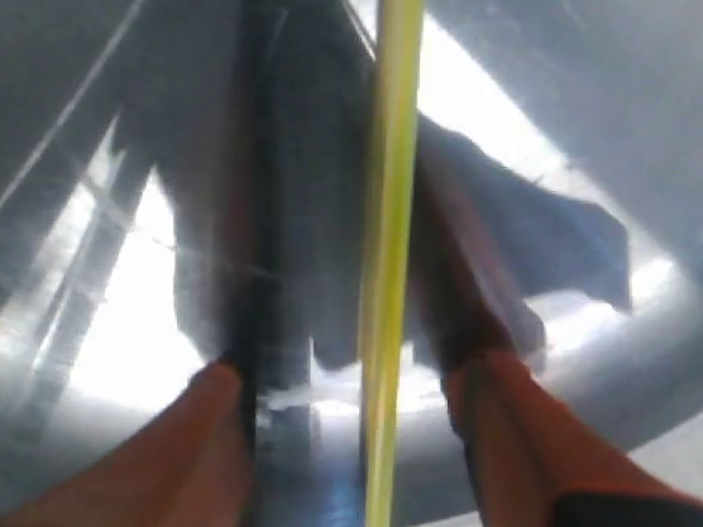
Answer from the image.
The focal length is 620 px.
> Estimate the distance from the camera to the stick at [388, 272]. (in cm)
11cm
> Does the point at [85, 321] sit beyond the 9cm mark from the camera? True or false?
true
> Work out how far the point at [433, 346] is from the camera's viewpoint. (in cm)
13cm
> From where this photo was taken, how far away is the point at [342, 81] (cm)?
10cm
